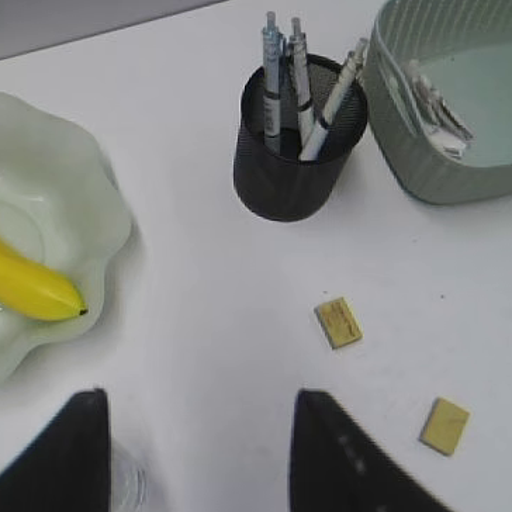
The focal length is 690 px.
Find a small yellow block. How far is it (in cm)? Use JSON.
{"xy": [445, 424], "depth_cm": 46.1}
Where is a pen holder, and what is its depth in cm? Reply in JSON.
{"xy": [283, 187], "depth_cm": 47.2}
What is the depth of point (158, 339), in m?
0.49
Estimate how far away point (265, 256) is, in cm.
51.4
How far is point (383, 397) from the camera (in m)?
0.48
